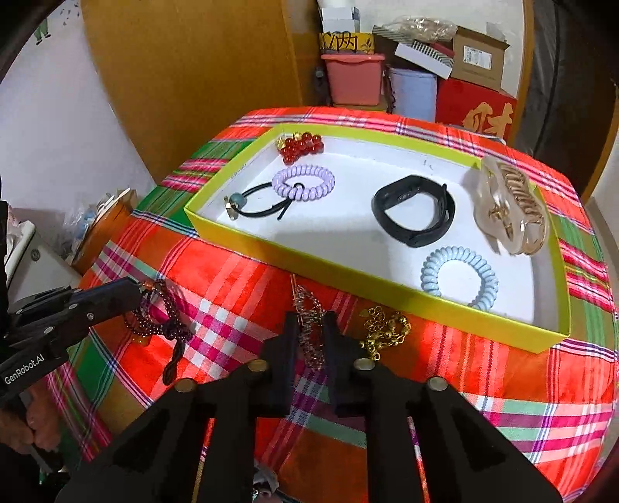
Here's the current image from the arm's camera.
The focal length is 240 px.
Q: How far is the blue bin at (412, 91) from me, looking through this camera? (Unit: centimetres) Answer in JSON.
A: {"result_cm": 65.0}
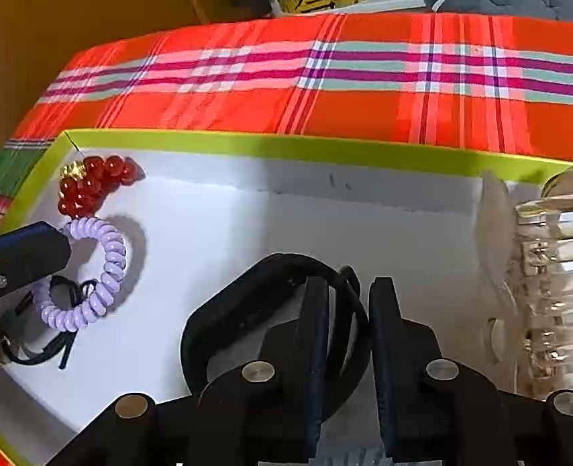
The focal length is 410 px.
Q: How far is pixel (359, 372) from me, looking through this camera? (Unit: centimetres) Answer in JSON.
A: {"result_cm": 12.4}
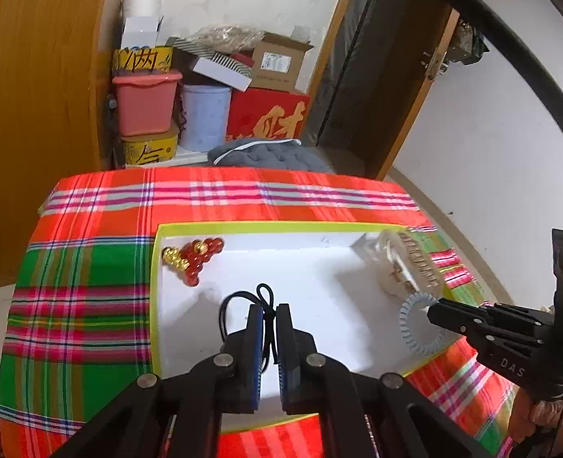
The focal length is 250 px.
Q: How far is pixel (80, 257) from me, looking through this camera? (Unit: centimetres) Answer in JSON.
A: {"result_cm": 16.5}
